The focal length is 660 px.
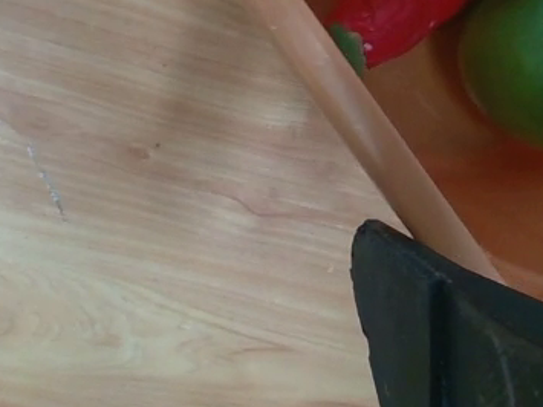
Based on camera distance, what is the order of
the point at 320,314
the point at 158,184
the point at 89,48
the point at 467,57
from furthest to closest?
the point at 320,314 → the point at 158,184 → the point at 89,48 → the point at 467,57

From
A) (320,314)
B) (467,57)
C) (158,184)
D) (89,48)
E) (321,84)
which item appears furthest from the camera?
(320,314)

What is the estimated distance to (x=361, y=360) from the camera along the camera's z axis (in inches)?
13.00

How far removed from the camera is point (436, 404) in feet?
0.34

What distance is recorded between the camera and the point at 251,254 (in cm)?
30.6

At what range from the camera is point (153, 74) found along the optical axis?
0.28m

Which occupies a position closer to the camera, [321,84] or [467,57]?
[321,84]

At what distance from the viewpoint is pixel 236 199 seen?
298mm

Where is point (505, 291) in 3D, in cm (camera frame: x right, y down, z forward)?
(3.4, 1.3, 10.4)

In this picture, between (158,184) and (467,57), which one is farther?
(158,184)

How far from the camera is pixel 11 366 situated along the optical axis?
29.9 cm

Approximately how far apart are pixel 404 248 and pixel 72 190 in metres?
0.20

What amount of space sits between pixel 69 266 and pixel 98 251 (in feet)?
0.05

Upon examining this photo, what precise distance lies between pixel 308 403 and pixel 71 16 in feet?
0.70

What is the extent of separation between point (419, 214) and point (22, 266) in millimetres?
212

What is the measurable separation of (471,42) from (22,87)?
0.589 feet

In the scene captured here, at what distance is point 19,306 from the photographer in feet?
0.96

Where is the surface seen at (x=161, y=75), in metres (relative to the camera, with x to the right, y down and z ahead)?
(-0.048, -0.055, 0.277)

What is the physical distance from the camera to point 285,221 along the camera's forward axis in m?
0.30

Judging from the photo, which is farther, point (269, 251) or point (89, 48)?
point (269, 251)

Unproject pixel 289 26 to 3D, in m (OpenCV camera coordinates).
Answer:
(0.003, -0.032, 0.117)

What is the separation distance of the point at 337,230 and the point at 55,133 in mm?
135

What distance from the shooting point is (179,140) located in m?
0.29
